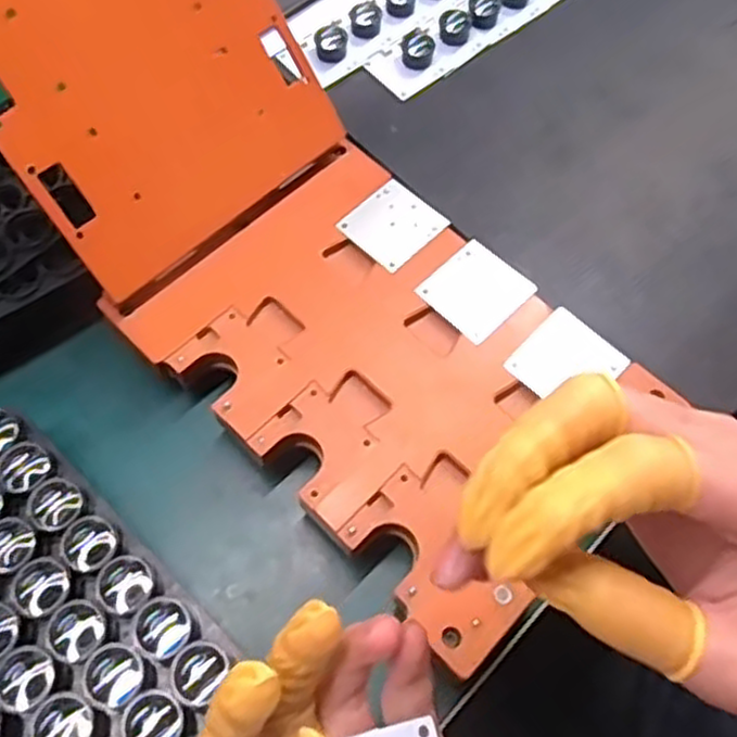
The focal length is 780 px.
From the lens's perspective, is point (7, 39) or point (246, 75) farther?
point (246, 75)

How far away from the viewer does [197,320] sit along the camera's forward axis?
1.303ft

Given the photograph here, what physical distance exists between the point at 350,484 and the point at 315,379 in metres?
0.055

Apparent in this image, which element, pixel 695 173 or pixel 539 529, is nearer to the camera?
pixel 539 529

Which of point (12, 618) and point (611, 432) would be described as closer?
point (611, 432)

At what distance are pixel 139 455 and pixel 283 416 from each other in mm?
81

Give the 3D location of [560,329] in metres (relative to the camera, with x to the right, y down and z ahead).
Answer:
(0.098, -0.020, 0.396)

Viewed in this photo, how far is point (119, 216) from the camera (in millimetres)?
376

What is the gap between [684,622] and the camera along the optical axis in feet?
0.699

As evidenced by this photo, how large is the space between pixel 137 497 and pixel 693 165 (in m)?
0.377

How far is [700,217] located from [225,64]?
0.950ft

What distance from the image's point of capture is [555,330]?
1.298 feet

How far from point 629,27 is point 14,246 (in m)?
0.435

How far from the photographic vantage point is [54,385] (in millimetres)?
416

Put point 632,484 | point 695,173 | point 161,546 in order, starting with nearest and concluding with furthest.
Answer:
1. point 632,484
2. point 161,546
3. point 695,173

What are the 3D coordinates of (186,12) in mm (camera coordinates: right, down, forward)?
(-90, -175, 371)

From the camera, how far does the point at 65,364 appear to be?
42.3 cm

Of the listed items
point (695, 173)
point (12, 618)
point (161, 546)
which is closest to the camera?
point (12, 618)

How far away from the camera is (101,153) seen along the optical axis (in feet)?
1.200

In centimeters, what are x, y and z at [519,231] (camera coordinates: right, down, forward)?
(8.9, -8.1, 45.8)

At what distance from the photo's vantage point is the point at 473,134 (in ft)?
1.631

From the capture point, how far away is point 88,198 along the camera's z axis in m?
0.367
